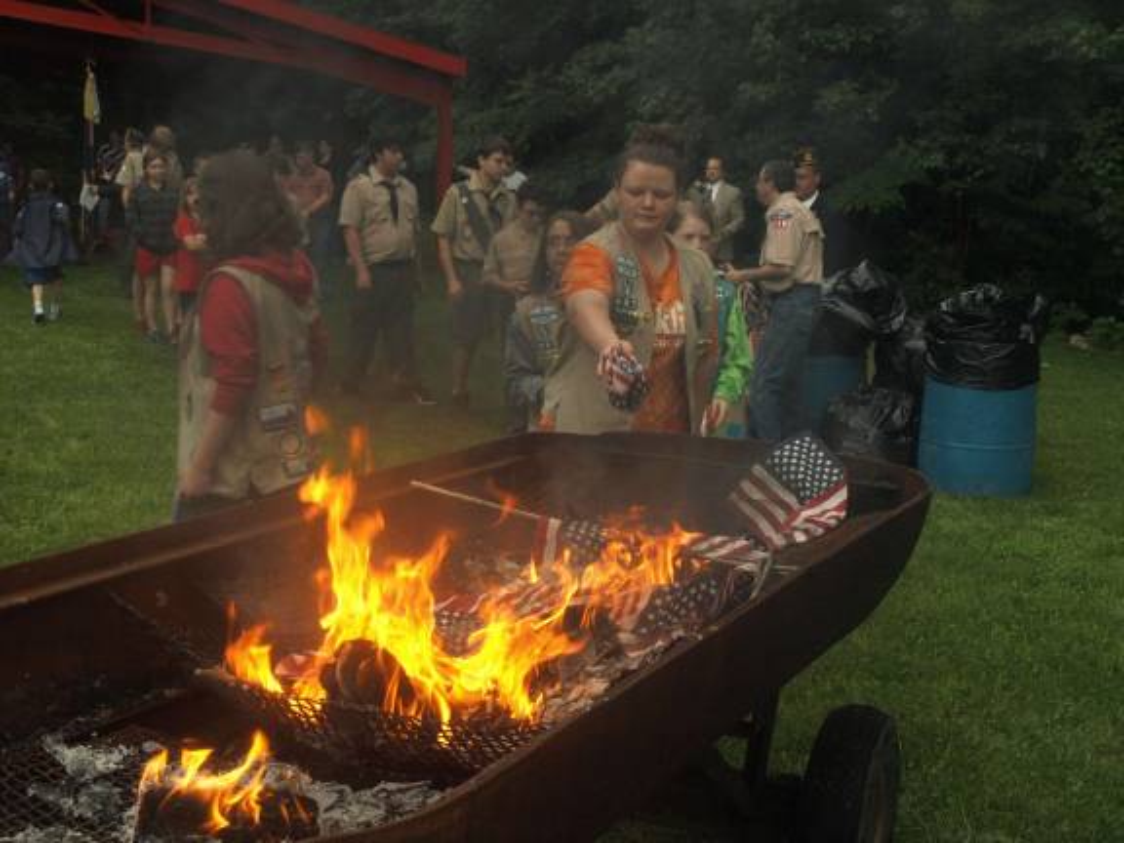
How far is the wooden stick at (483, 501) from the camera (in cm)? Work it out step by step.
Opposite edges: (409, 484), (555, 520)
Physical span ≈ 41.7 cm
Span in pixels = sqrt((555 - 409)^2 + (520 - 484)^2) = 150 px
Focal length ≈ 1280 px
Distance = focal length * physical span / span in pixels = 1280 * 41.7 / 150 = 355.8 cm
